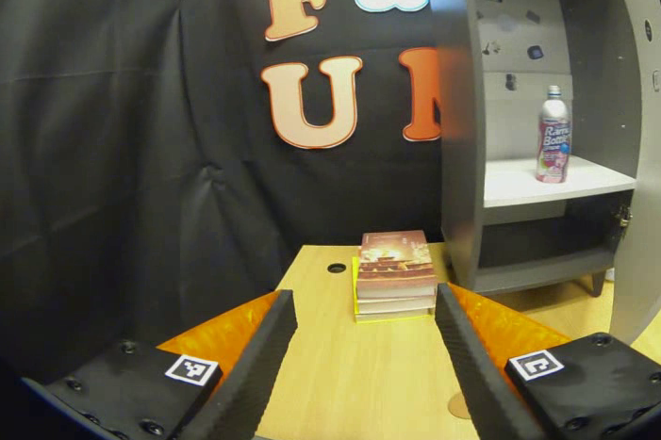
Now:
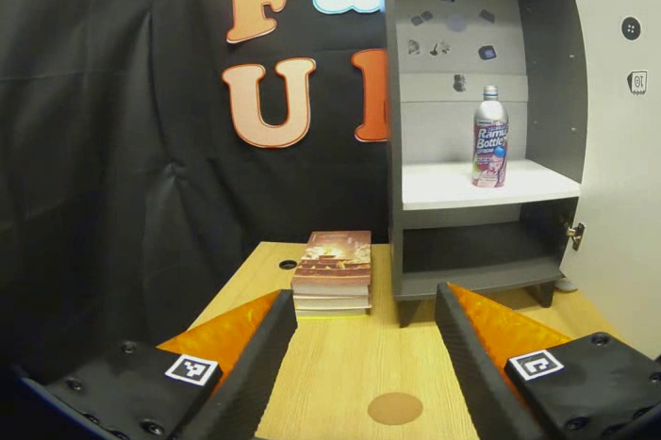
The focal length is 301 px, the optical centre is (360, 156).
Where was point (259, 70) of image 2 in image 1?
[301, 68]
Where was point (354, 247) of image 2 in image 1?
[410, 247]
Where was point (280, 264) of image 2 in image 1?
[328, 267]
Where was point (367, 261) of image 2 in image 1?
[428, 261]
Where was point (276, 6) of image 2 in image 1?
[316, 3]
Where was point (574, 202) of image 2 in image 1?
[628, 194]
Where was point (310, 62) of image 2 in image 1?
[356, 61]
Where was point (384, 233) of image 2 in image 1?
[437, 232]
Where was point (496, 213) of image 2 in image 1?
[546, 209]
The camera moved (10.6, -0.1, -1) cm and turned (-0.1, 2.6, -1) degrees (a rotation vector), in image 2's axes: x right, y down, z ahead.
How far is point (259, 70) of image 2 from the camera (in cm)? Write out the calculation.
Same point in image 1: (301, 68)
Lens distortion: too large to triangulate
Estimated depth ≈ 90.3 cm
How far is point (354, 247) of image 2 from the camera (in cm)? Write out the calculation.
Same point in image 1: (410, 247)
Lens distortion: too large to triangulate
Estimated depth ≈ 72.8 cm
